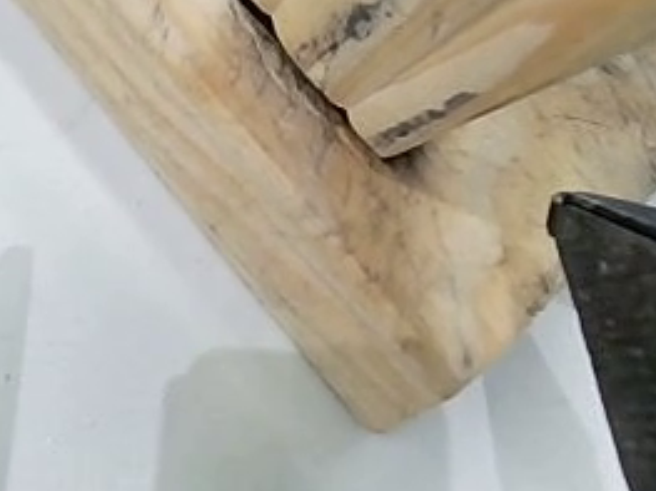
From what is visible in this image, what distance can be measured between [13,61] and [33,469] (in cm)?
7.0

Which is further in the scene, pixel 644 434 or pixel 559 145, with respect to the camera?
pixel 559 145

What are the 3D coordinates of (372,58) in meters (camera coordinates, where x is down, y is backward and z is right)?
(-0.026, -0.103, 0.006)

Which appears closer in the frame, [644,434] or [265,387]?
[644,434]

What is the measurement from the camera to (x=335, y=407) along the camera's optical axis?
128 millimetres

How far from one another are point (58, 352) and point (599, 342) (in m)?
0.077

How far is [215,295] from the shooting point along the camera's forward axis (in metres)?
0.127

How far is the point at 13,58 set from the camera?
0.424 ft

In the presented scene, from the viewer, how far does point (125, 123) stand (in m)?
0.128

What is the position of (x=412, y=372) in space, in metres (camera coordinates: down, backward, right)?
(0.018, -0.110, 0.012)

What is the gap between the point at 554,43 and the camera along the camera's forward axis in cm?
8.5

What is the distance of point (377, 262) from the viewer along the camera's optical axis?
0.362 feet

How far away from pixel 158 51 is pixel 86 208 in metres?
0.031

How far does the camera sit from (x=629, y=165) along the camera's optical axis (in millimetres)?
124

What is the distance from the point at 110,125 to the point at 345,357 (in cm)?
5.8

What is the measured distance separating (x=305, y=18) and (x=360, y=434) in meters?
0.068

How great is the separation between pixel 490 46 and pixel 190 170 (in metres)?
0.054

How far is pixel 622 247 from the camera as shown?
0.083 meters

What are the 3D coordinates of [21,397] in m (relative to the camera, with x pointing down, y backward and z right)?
(0.023, -0.112, -0.046)

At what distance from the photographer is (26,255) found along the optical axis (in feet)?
0.390
